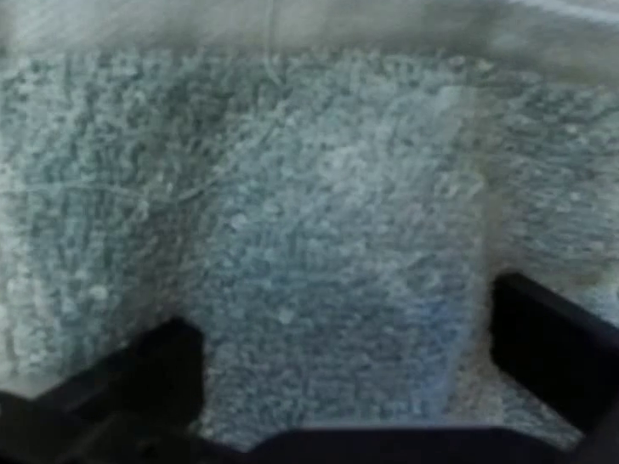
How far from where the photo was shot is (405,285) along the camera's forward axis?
147 mm

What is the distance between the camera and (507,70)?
0.143 metres

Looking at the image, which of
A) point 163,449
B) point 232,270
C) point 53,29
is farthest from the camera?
point 232,270

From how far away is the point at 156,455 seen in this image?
3.19 inches

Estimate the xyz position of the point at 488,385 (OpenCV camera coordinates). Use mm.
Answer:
(43, 38, 163)

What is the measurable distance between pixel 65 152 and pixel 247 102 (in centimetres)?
3.9

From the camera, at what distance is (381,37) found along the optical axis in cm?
13.3

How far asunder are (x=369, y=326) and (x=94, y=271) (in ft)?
0.209

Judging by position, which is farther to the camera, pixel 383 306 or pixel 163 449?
pixel 383 306

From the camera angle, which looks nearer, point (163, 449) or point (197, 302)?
point (163, 449)

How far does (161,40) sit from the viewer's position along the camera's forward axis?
118 millimetres

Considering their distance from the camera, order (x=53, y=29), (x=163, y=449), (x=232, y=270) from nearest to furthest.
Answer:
(x=163, y=449) → (x=53, y=29) → (x=232, y=270)

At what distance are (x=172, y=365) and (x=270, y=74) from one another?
63 mm

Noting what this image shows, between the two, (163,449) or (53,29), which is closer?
(163,449)

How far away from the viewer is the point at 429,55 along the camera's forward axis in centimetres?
13.7

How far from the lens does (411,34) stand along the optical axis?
0.440ft

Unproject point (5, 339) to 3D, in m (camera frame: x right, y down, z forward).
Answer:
(-0.061, 0.022, 0.119)

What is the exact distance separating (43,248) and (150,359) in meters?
0.031

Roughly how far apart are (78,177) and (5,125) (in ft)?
0.055

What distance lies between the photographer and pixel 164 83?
0.396ft

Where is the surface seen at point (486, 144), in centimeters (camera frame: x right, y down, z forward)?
(3.9, -2.0, 14.6)

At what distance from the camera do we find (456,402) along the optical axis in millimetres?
162

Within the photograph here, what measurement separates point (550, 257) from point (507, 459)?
7.4cm
